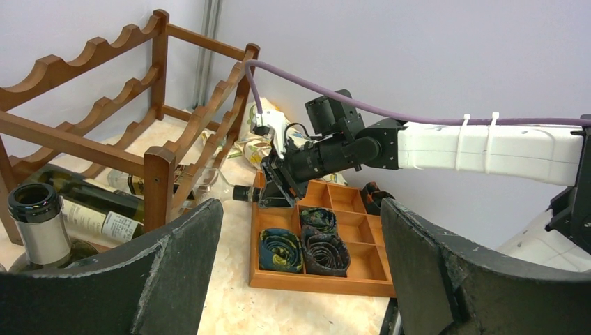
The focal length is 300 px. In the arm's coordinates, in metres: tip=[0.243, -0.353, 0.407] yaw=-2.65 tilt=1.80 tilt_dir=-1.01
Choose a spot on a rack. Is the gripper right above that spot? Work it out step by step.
Rack: pixel (62, 139)
Spot straight below the gripper: below the image
Offset right in the image ~ -0.232 m
Offset up in the image ~ 0.168 m
Image right, in the arm's axes = (cos(yaw), sin(yaw)) = (cos(-2.65), sin(-2.65)) = (-0.882, -0.472)
Image up, in the arm's axes = (-sin(yaw), cos(yaw)) = (0.472, -0.882)
Move = offset right * image right + offset up * image up = -0.232 * (-0.882, -0.472) + 0.168 * (0.472, -0.882) = (0.284, -0.039) m
Target = tip + move = (0.243, -0.353) + (0.284, -0.039) = (0.527, -0.392) m
Length of the move = sqrt(0.284**2 + (-0.039)**2) = 0.287 m
Lined up (within 0.02 m)? 0.287 >= 0.02, so no
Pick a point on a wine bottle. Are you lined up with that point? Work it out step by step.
Wine bottle: pixel (103, 211)
Spot straight below the gripper: below the image
Offset right in the image ~ -0.231 m
Offset up in the image ~ 0.223 m
Image right, in the arm's axes = (cos(yaw), sin(yaw)) = (cos(-2.65), sin(-2.65)) = (-0.882, -0.472)
Image up, in the arm's axes = (-sin(yaw), cos(yaw)) = (0.472, -0.882)
Move = offset right * image right + offset up * image up = -0.231 * (-0.882, -0.472) + 0.223 * (0.472, -0.882) = (0.309, -0.088) m
Target = tip + move = (0.243, -0.353) + (0.309, -0.088) = (0.552, -0.441) m
Length of the move = sqrt(0.309**2 + (-0.088)**2) = 0.321 m
Lined up (within 0.02 m)? 0.321 >= 0.02, so no
